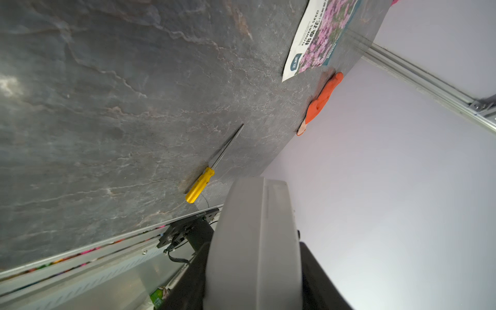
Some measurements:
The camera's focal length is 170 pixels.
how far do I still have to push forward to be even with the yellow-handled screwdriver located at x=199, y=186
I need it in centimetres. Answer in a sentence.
The gripper's remaining advance to be level with the yellow-handled screwdriver located at x=199, y=186 is 18.2 centimetres.
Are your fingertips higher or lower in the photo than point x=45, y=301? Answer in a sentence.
In the photo, the fingertips appear higher than point x=45, y=301.
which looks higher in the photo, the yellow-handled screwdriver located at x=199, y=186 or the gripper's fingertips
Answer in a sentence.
The yellow-handled screwdriver located at x=199, y=186 is higher in the photo.
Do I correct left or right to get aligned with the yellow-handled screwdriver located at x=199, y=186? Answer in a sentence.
The side of the gripper that the yellow-handled screwdriver located at x=199, y=186 is on is the left.
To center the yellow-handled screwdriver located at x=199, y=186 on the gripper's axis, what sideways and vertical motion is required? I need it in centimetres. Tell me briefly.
It's 8.8 centimetres left and 9.7 centimetres down.
